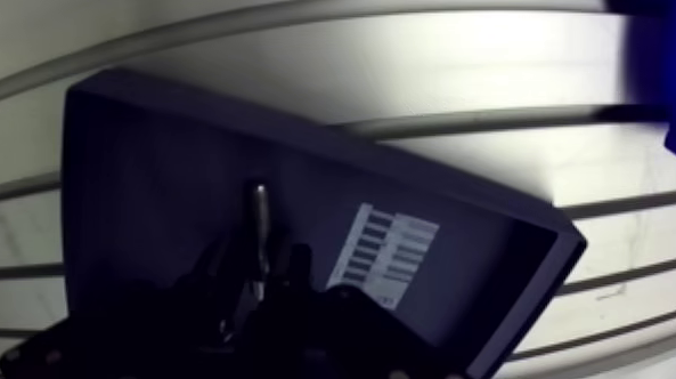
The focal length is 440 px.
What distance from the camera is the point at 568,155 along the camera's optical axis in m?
0.177

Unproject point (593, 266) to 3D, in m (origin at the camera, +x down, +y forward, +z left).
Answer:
(0.041, 0.206, -0.139)

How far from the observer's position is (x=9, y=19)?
139 millimetres

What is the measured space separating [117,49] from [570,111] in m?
0.195

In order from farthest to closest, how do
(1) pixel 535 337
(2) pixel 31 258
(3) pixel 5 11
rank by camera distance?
(1) pixel 535 337 → (2) pixel 31 258 → (3) pixel 5 11

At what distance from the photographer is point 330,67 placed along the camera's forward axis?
0.159 metres

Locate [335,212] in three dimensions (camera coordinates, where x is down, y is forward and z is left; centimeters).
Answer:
(1.0, 17.9, 0.1)

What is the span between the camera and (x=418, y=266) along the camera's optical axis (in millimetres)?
192

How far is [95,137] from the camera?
6.01 inches

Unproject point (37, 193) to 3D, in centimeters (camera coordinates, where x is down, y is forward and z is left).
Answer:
(0.0, 17.8, 14.8)

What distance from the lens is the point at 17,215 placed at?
0.183 metres

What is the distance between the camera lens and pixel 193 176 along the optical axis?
0.171m

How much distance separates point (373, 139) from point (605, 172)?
115 millimetres

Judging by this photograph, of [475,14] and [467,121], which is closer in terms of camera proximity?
[475,14]

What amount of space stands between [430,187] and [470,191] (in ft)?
0.065

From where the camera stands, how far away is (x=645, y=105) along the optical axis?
0.172 m

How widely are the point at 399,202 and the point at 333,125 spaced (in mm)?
41

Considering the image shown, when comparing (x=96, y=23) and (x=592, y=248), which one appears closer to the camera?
(x=96, y=23)

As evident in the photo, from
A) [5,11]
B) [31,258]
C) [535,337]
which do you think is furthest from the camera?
[535,337]

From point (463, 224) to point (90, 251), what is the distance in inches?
6.58

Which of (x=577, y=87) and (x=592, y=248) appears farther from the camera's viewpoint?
(x=592, y=248)

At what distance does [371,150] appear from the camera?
156mm

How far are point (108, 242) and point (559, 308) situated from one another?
0.239 m
